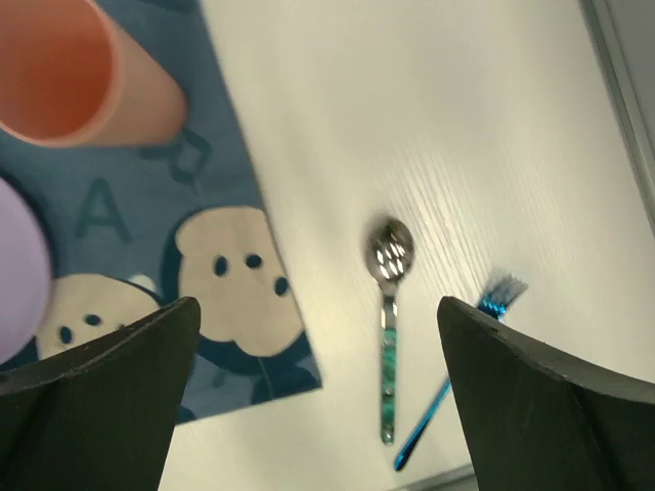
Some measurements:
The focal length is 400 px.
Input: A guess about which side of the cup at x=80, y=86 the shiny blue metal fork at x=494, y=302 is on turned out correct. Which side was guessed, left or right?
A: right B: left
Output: A: right
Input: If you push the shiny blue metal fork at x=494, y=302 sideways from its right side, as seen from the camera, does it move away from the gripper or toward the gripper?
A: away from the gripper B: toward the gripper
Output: B: toward the gripper
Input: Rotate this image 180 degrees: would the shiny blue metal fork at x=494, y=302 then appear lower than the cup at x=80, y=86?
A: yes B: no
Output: B: no
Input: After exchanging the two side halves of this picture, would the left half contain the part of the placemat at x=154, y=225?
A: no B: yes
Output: A: no
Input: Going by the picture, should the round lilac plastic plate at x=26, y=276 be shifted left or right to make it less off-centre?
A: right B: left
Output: A: right
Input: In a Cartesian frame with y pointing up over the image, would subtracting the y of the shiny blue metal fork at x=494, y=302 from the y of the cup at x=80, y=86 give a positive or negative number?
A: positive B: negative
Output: A: positive
